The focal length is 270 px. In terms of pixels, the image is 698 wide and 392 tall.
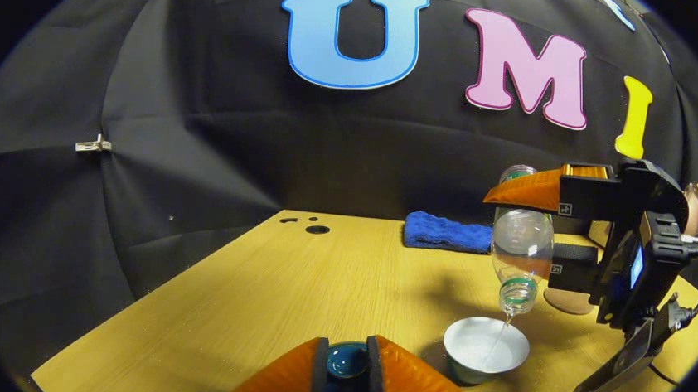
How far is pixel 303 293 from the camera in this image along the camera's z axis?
0.336m

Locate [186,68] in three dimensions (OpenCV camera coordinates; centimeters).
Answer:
(-43.5, -41.3, 54.9)

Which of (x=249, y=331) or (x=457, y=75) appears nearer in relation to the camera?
(x=249, y=331)

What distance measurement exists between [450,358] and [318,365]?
0.476 ft

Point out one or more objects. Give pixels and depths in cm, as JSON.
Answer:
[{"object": "open teacup", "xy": [486, 346], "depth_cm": 18.0}, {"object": "teacup lid", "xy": [346, 361], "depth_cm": 10.2}, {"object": "blue cloth", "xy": [447, 232], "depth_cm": 54.7}, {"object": "table", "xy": [209, 314], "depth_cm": 26.1}]

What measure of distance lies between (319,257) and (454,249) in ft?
0.904

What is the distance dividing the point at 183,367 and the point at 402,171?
593 mm

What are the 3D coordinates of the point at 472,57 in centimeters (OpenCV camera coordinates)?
(27.6, -36.2, 47.8)

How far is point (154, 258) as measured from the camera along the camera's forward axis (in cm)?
57.1

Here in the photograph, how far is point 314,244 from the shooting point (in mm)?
524

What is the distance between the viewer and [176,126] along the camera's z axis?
23.22 inches

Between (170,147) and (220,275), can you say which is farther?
(170,147)

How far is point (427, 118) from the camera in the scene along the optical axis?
0.557m

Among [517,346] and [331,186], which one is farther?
[331,186]

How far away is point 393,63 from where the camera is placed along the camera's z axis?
51.5cm

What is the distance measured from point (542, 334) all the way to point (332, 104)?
0.622 meters

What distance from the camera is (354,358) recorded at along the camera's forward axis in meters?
0.105

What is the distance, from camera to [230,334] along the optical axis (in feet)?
0.756
